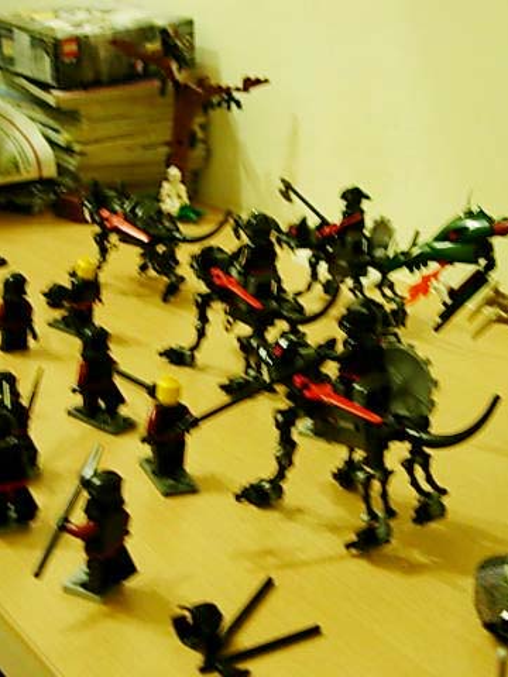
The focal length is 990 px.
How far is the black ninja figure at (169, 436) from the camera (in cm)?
42.1
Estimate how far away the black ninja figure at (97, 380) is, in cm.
46.0
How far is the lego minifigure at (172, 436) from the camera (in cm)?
42.1
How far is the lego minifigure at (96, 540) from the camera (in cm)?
35.4
